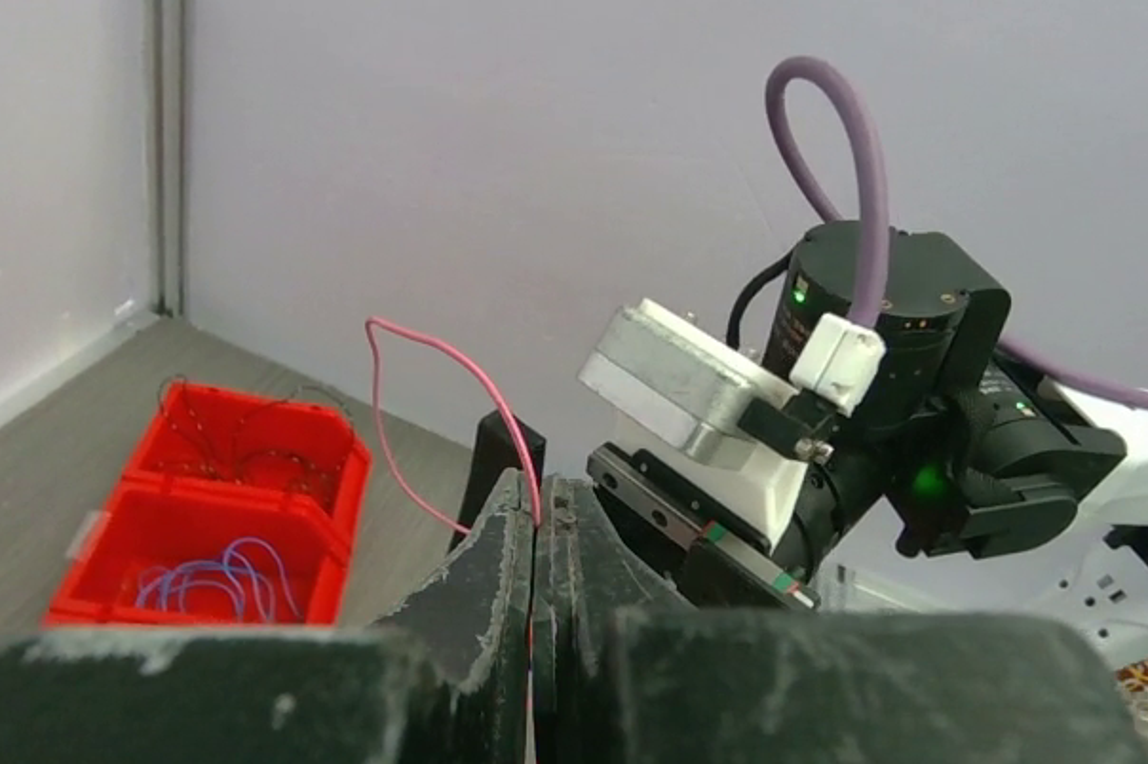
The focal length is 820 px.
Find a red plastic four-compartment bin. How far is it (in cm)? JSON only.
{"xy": [196, 506], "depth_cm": 62.6}
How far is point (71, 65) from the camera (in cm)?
68.3
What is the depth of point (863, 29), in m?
0.609
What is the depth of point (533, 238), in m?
0.772
